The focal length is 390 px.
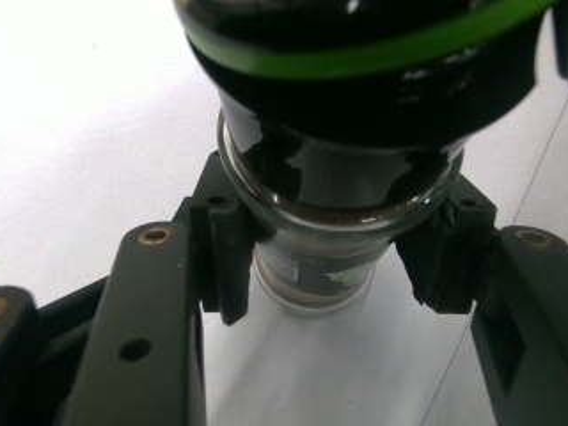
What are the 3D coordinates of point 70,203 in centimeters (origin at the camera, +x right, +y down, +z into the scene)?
(-8.0, -0.4, 14.7)

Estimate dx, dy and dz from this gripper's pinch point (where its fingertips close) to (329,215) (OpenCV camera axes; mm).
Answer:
(-3, 5, -55)

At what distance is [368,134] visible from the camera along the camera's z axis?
34mm

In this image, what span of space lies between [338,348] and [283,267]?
58 millimetres

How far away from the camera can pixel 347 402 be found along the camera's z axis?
0.385 feet

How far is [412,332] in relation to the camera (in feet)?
0.412

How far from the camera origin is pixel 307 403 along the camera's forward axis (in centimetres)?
11.8

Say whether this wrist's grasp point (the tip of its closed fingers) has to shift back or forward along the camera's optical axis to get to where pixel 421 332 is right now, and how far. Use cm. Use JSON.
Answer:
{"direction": "forward", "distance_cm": 1.8}

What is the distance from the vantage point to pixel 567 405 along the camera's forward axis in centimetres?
3.1

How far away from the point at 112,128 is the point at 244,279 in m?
0.124

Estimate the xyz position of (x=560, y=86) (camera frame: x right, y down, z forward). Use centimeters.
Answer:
(12.4, -5.7, 16.7)

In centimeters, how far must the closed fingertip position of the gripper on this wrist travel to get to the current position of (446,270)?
5.1

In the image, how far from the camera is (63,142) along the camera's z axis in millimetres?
158

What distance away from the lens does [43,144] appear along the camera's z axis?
158mm

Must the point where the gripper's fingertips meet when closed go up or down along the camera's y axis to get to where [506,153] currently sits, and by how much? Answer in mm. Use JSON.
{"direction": "up", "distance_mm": 20}

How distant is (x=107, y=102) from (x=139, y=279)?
146mm

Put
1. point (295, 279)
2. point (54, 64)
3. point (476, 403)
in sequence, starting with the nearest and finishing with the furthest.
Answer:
point (295, 279) < point (476, 403) < point (54, 64)

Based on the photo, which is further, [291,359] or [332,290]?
[291,359]

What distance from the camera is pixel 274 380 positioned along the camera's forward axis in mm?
120

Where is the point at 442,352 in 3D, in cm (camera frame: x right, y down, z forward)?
(5.2, 4.5, 12.3)

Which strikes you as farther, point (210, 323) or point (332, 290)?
point (210, 323)

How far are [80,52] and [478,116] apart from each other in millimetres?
191

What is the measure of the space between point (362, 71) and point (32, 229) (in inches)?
5.85

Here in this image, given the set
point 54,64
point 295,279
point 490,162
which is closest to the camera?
point 295,279

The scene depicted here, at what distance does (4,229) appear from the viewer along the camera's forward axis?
0.143 meters

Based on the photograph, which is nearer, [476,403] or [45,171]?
[476,403]

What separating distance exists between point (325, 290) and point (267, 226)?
34 mm
